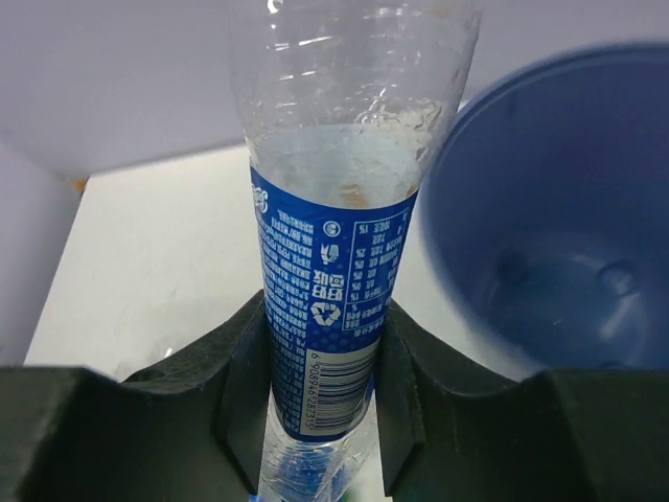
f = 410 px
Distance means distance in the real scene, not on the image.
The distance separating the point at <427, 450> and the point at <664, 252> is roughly 17.3 inches.
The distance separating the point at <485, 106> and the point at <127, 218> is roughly 27.3 inches.
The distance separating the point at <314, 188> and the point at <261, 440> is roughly 3.0 inches.
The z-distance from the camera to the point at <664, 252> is 15.0 inches.
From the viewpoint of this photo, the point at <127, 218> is 30.6 inches away.
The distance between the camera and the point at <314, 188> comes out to 3.3 inches.
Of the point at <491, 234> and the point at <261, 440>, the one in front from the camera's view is the point at <261, 440>.
